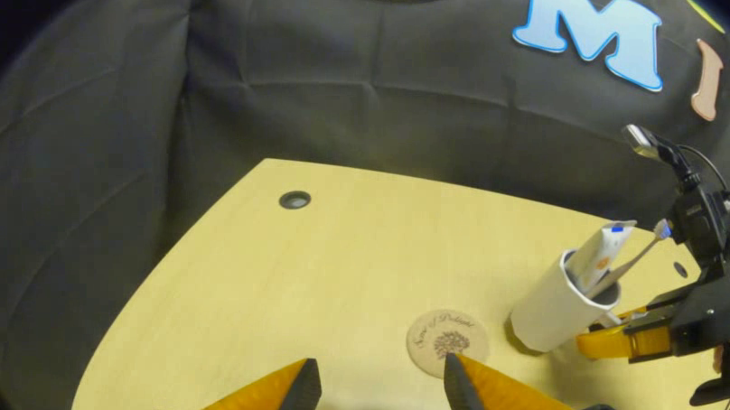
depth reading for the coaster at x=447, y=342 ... 29.4 cm
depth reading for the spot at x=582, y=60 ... 45.8 cm
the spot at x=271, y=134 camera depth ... 77.2 cm
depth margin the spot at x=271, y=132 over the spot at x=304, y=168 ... 11.3 cm
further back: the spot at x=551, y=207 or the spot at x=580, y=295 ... the spot at x=551, y=207
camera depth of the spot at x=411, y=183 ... 61.6 cm
